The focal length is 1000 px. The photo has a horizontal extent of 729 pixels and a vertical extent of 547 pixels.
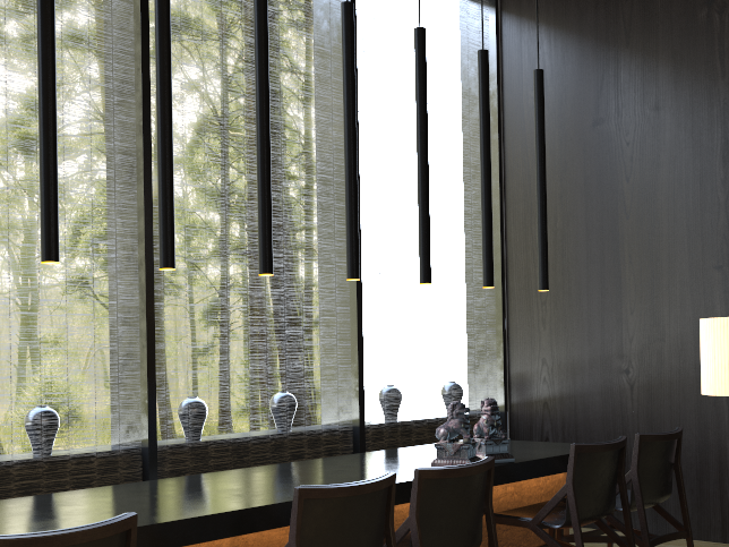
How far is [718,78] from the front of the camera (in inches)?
245

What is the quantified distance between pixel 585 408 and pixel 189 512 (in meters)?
3.90

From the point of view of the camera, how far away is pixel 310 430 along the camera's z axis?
19.6ft

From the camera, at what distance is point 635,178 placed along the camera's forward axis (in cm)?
661

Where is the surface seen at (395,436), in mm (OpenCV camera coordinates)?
(202, 1061, 6476)

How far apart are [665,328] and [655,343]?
4.6 inches

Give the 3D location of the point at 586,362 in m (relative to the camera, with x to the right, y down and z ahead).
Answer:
(1.53, 0.62, 6.80)

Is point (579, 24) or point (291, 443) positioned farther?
point (579, 24)

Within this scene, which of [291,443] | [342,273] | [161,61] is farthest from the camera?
[342,273]

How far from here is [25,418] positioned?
4.85 metres

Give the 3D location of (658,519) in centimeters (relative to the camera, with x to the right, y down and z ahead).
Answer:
(192, 161, 636)

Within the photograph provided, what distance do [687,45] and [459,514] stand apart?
394 centimetres

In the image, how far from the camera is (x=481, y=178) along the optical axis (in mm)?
5327

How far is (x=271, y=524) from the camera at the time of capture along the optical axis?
3.65 metres

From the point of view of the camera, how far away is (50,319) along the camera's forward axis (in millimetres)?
18938

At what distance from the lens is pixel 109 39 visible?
17.1 feet

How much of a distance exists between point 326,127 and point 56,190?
10.2ft

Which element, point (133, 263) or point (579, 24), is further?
point (579, 24)

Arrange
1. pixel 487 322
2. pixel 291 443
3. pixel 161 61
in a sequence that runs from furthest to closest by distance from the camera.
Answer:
pixel 487 322 → pixel 291 443 → pixel 161 61

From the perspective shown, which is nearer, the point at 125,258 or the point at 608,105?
the point at 125,258

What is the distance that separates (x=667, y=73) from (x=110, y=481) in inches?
167

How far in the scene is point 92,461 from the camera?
494cm

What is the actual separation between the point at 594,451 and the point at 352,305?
2.26m
